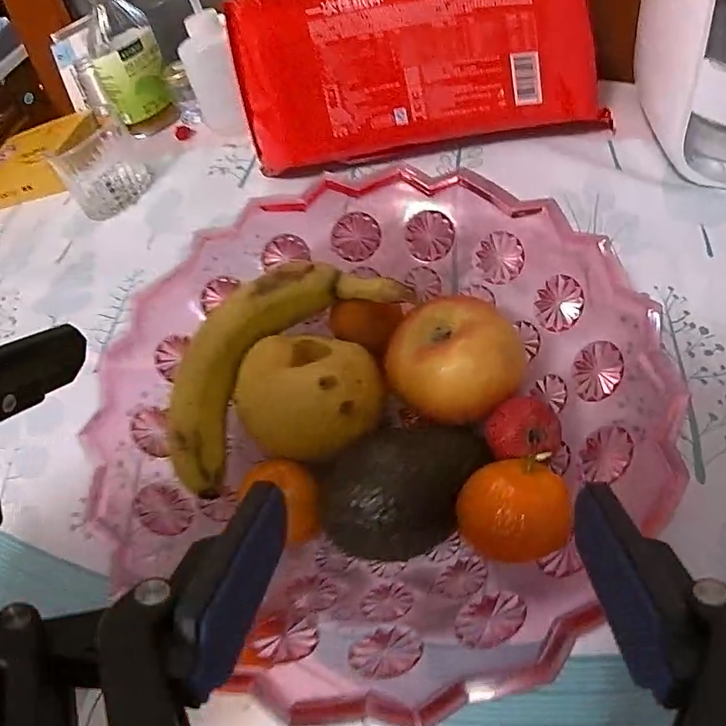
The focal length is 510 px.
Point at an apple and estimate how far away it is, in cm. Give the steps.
Position in the image: (454, 356)
Endpoints: (408, 406), (501, 313)
Size in the image = √((501 − 408)² + (406 − 313)²) = 132 px
Physical size ≈ 5.9 cm
Depth = focal length × physical size ÷ size in the image = 510 × 5.9 ÷ 132 = 22.8 cm
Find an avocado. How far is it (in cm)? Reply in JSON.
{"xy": [399, 490], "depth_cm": 20.1}
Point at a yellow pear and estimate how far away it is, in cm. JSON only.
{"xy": [307, 393], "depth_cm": 21.6}
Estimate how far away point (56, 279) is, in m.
0.37
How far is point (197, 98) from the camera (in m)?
0.42
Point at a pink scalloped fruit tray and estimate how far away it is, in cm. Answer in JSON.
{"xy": [470, 214], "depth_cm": 27.6}
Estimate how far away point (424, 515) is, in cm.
20.0
